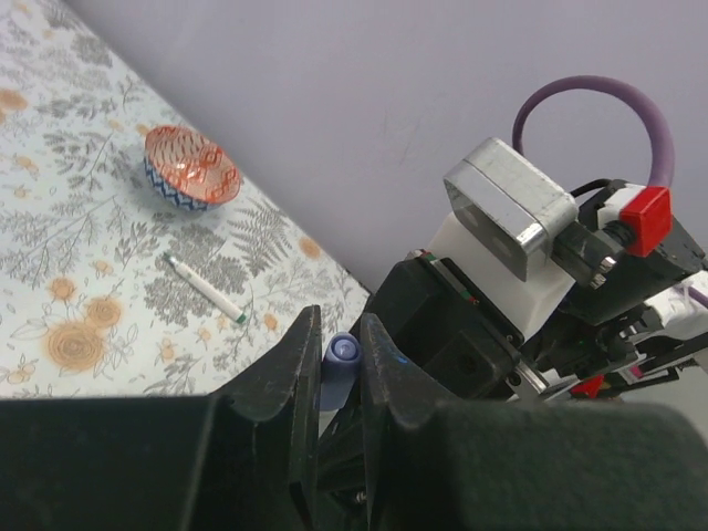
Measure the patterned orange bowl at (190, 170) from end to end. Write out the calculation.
Physical span: about 11.4 cm
Endpoints: (145, 142), (232, 198)
Span in the image = sqrt((232 - 145)^2 + (198 - 142)^2) = 103 px
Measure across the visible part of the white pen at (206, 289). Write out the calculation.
Physical span: about 11.1 cm
Endpoints: (163, 253), (244, 321)
Span in the image = sqrt((244 - 163)^2 + (321 - 253)^2) = 106 px
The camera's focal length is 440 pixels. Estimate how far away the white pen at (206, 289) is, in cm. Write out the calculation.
Distance = focal length * physical span / span in the image = 440 * 11.1 / 106 = 46.1 cm
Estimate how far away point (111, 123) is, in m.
0.508
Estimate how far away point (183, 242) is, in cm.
48.3
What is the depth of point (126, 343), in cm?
37.8
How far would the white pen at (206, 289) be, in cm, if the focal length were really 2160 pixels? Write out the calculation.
Distance = focal length * physical span / span in the image = 2160 * 11.1 / 106 = 226.2 cm
